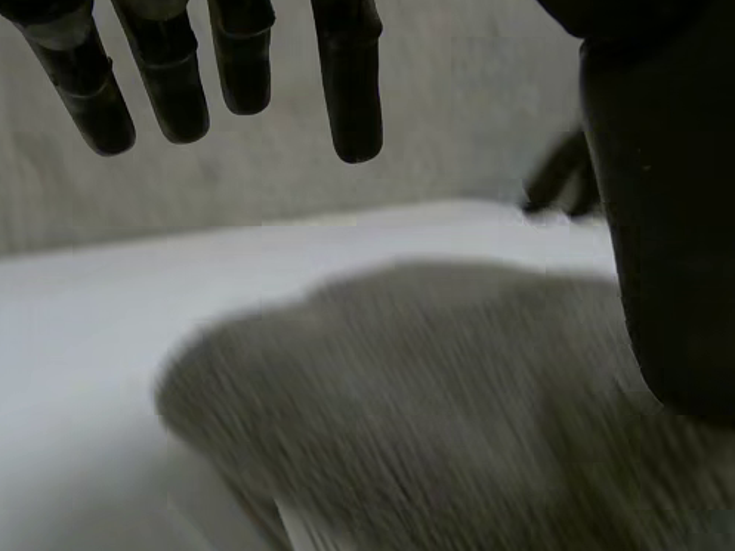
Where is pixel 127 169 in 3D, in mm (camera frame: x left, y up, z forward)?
(262, 116, 632)

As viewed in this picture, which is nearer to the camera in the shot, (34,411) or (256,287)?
(34,411)

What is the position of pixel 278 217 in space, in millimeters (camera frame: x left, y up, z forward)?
(116, 75, 763)

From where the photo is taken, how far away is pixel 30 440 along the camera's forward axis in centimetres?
26.5

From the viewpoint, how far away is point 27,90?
56.0cm

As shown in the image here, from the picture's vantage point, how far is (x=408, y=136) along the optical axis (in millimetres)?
874

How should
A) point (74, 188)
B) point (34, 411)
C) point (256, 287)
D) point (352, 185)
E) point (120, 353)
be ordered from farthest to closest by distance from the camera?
point (352, 185), point (74, 188), point (256, 287), point (120, 353), point (34, 411)

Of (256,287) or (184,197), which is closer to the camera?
(256,287)

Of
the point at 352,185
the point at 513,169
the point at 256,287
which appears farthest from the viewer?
the point at 513,169

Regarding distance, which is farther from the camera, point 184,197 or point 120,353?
point 184,197

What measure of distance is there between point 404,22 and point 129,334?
62.4 cm

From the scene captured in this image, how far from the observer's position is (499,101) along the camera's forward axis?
0.98 meters

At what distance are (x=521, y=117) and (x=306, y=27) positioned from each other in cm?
45.1

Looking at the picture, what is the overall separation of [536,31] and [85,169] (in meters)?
0.76

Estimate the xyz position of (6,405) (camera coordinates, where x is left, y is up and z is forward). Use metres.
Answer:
(0.190, -0.069, 0.297)

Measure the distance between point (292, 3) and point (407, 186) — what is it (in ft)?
1.00

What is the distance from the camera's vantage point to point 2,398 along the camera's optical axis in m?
0.31

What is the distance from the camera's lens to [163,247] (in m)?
0.62

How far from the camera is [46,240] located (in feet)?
1.95

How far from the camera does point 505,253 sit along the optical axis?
615mm

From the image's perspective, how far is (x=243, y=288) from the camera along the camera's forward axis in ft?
1.60

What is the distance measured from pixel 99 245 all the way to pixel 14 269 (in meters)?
0.10

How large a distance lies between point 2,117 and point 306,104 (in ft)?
1.14
